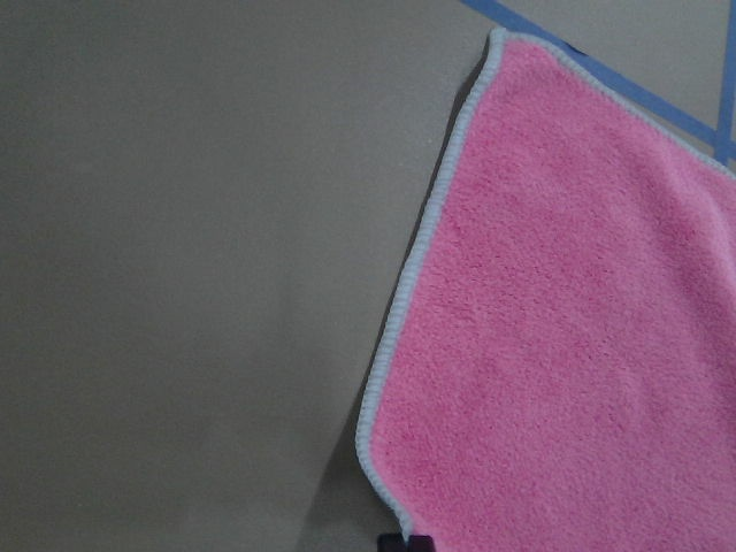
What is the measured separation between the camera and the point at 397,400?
19.4 centimetres

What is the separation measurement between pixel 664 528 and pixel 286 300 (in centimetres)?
18.3

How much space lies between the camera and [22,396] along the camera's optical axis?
0.523 feet

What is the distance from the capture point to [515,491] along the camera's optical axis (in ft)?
0.663

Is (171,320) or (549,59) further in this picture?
(549,59)

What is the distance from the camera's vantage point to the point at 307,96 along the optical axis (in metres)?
0.204

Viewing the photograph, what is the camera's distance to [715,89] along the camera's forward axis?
28.0cm

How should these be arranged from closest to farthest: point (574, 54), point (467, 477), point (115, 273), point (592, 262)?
point (115, 273), point (467, 477), point (592, 262), point (574, 54)

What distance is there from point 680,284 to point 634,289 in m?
0.026

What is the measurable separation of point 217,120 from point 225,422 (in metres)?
0.106

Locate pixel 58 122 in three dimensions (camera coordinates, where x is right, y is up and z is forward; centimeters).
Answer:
(-10.1, 5.1, 17.4)

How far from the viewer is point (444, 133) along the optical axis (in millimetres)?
222

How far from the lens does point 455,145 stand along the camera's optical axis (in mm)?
220

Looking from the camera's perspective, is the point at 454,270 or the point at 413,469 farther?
the point at 454,270

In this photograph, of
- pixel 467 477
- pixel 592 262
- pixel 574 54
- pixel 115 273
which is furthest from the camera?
pixel 574 54

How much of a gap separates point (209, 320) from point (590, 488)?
162mm

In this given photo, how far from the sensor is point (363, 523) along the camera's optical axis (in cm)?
18.6

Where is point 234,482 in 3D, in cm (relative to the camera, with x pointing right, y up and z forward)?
(-4.4, -6.7, 17.5)

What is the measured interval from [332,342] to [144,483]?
2.96 inches

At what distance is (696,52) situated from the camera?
0.280 metres

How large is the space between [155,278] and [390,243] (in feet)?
0.280

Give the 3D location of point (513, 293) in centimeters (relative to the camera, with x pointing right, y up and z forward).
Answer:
(5.9, -0.6, 21.6)

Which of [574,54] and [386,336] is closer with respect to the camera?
[386,336]
